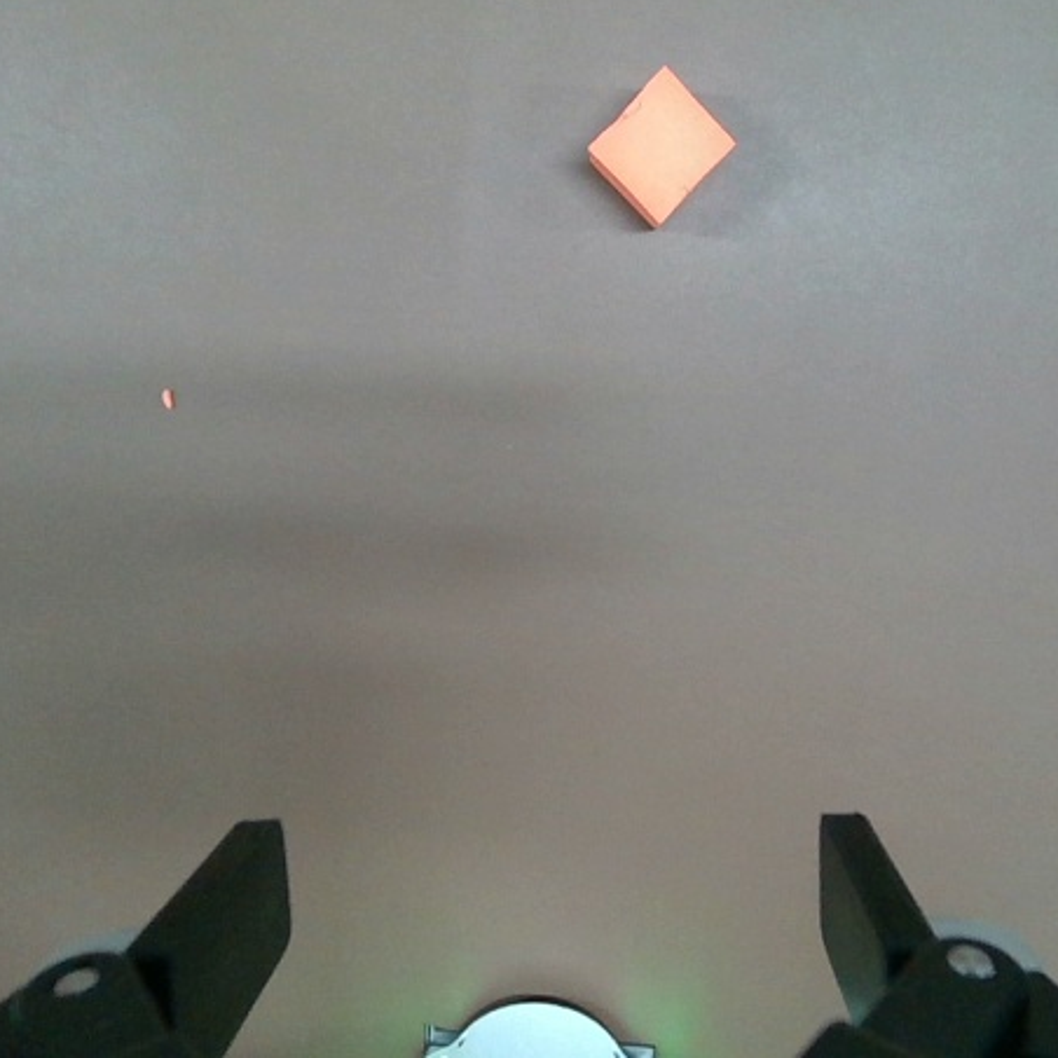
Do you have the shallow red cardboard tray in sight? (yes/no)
no

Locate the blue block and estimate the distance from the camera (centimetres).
I don't see the blue block anywhere in the frame.

